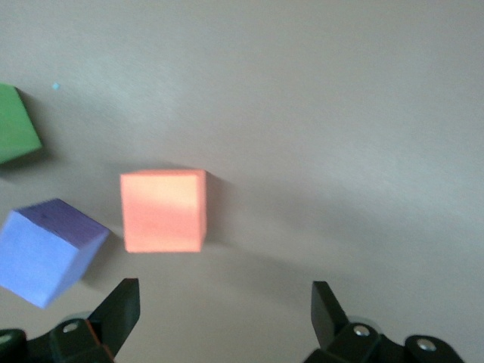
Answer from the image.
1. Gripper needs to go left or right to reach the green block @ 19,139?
left
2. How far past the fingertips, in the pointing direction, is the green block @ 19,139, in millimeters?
roughly 96mm
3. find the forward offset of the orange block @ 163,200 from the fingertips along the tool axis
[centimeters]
roughly 6.2cm
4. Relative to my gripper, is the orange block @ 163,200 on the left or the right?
left
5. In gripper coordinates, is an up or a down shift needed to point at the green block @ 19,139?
up
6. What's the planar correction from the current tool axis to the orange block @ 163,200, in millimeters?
left 51mm / up 45mm
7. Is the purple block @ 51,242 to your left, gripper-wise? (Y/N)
Y
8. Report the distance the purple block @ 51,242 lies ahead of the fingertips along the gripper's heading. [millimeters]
roughly 64mm
